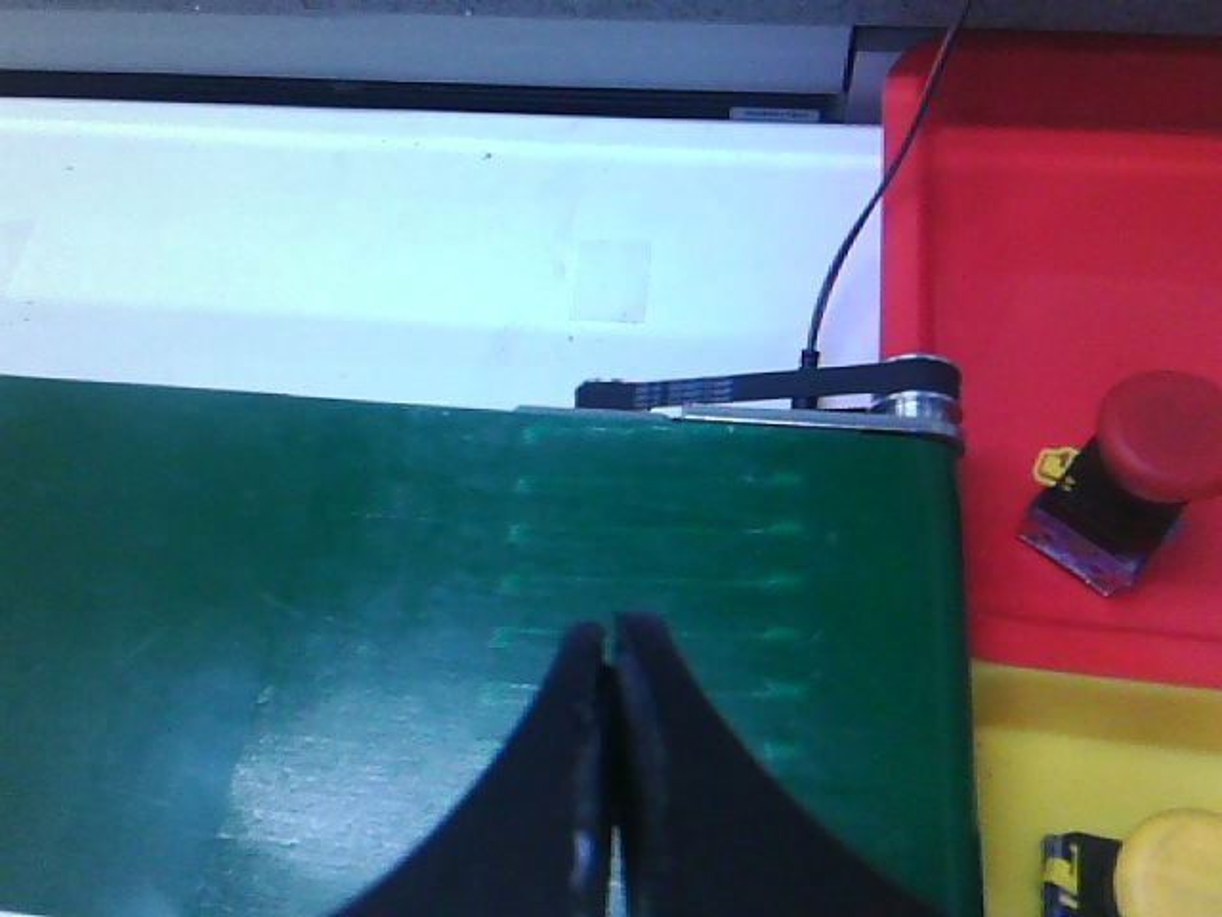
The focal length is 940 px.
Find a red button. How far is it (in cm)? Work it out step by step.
Position in the image: (1159, 419)
Endpoints: (1159, 371), (1159, 501)
Size in the image = 501 − 371 = 130 px
Real size ≈ 3.6 cm
Distance = focal length × real size ÷ size in the image = 940 × 3.6 ÷ 130 = 26.0 cm
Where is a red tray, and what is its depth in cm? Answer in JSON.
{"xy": [1054, 211], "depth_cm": 37.6}
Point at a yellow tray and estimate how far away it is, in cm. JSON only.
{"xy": [1079, 753], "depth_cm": 28.6}
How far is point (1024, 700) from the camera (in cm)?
27.9
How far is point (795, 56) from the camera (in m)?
0.39
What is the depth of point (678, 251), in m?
0.38
